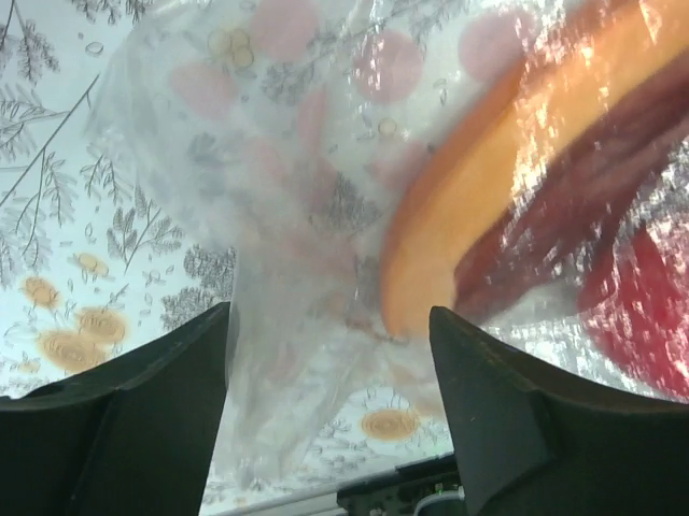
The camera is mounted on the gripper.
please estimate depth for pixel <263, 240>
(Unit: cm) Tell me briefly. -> In camera coordinates, pixel <263, 240> has a depth of 21.3 cm.
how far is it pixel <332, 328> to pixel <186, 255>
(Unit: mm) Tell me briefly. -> The 3D distance between pixel <332, 328> and pixel <186, 255> comes to 91 mm.
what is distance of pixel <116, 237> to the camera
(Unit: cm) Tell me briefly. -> The distance between the lens and pixel <116, 237> is 21.8 cm.
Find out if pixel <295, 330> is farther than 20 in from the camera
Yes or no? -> No.
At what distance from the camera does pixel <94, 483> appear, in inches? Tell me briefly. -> In camera coordinates, pixel <94, 483> has a depth of 2.5 in.
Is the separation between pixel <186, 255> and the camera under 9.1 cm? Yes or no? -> No.
